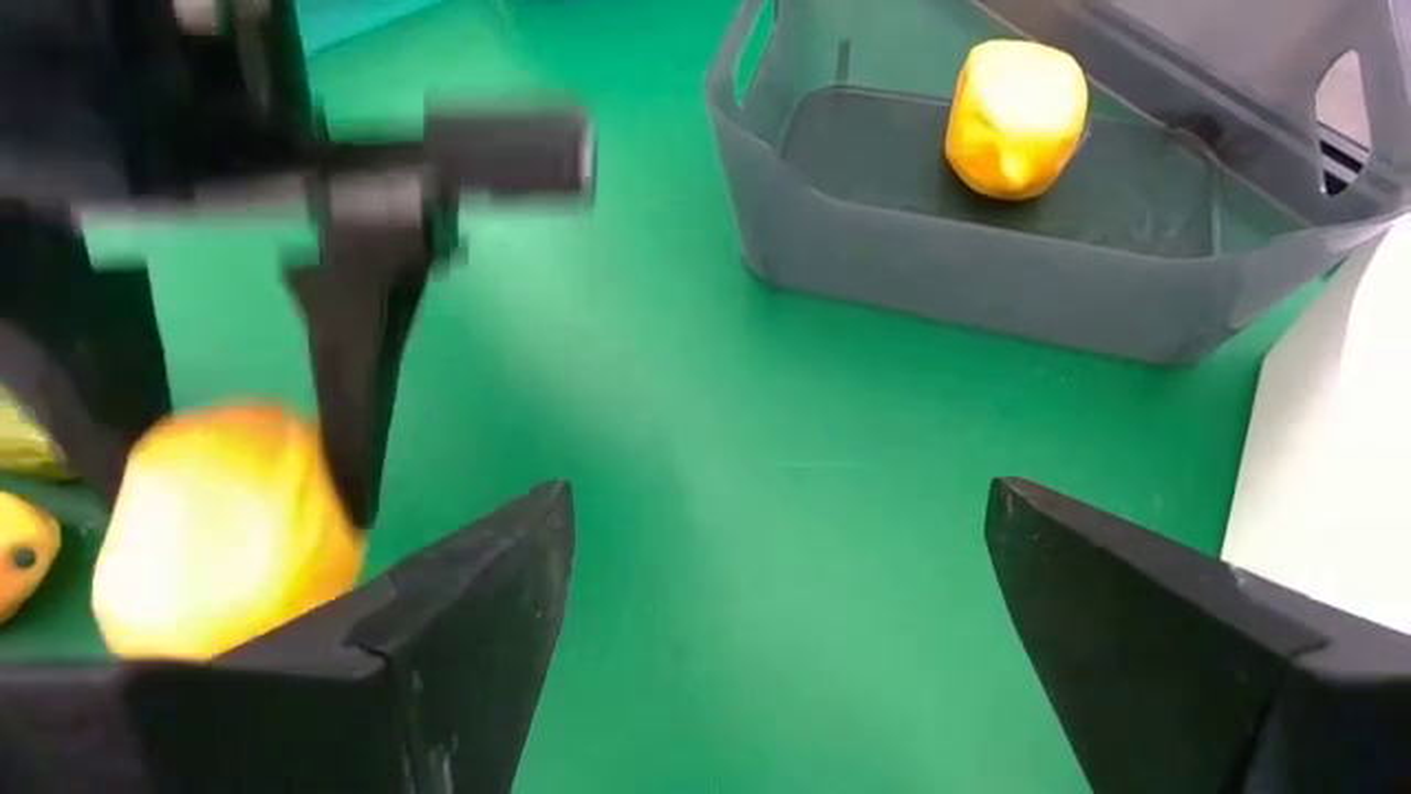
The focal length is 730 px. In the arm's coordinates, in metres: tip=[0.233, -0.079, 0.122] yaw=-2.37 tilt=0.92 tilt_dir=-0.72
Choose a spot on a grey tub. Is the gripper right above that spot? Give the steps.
Grey tub: pixel (1015, 199)
Where the gripper would land: (782, 688)
Gap right in the picture ~ 0.107 m
Gap up in the picture ~ 0.189 m
Picture right, in the arm's axes = (cos(yaw), sin(yaw)) = (cos(-2.37), sin(-2.37)) = (-0.717, -0.697)
Picture up, in the arm's axes = (-sin(yaw), cos(yaw)) = (0.697, -0.717)
Move = gap right * picture right + gap up * picture up = 0.107 * (-0.717, -0.697) + 0.189 * (0.697, -0.717) = (0.055, -0.210) m
New position = tip + move = (0.233, -0.079) + (0.055, -0.210) = (0.288, -0.289) m
Length of the move = sqrt(0.055**2 + (-0.210)**2) = 0.217 m
Lined up (within 0.02 m)? 0.217 >= 0.02, so no
